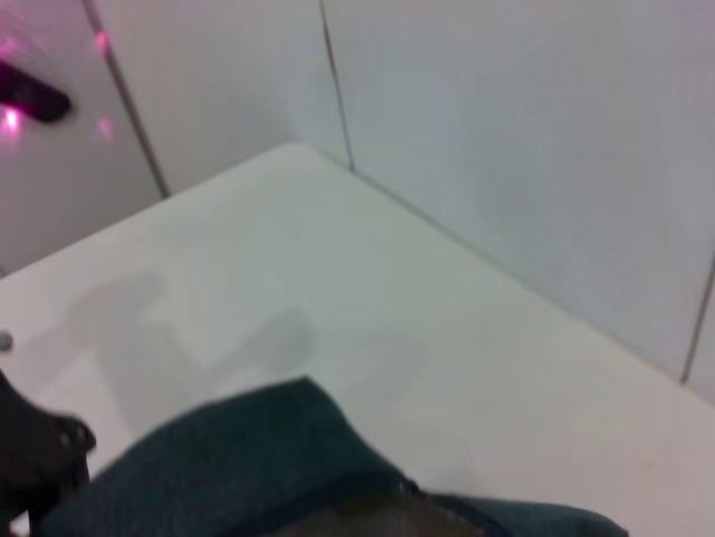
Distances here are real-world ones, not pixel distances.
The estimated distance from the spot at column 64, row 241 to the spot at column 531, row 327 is 1.196 m.
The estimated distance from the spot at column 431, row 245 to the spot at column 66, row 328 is 0.343 m.
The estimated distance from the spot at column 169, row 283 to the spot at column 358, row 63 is 0.272 m.
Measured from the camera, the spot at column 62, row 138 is 1.336 m away.
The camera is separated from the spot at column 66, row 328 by 0.621 m.
